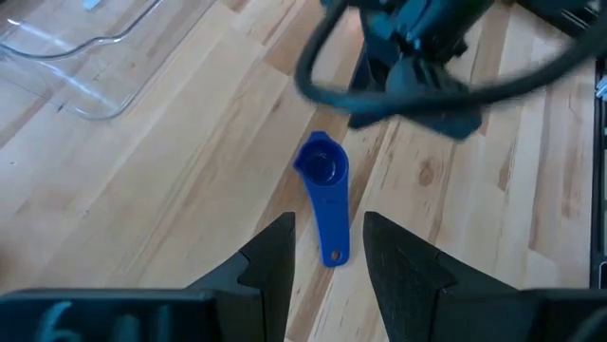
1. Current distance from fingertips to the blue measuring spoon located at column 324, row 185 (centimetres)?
19.8 centimetres
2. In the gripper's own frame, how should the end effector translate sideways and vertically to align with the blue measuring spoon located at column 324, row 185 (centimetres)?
right by 0.8 centimetres; down by 6.1 centimetres
